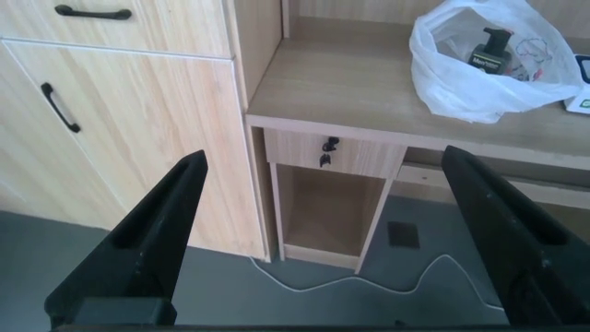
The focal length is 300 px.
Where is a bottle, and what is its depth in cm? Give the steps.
Pixel: (490, 58)
Opposite edges: (481, 44), (511, 59)
Size in the image = √((511 − 481)² + (59 − 44)²) = 34 px
Physical size ≈ 6.1 cm
Depth = focal length × physical size / size in the image = 300 × 6.1 / 34 = 53.8 cm
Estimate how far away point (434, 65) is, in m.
0.524
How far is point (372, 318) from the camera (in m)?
0.902
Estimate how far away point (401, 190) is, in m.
1.137
